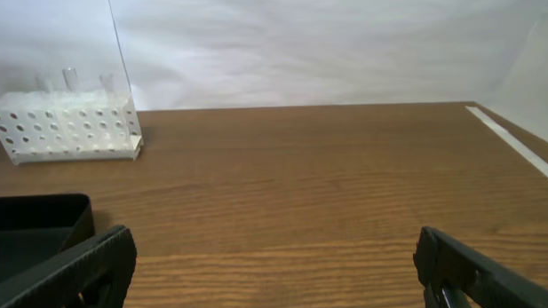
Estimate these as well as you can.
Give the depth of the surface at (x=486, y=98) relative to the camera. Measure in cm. 68.7
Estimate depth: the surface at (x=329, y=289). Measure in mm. 271
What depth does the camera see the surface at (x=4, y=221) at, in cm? 31.3
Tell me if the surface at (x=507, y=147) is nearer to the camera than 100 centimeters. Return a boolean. true
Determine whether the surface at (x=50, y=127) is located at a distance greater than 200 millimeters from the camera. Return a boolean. true
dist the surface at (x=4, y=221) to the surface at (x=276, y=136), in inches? 14.9
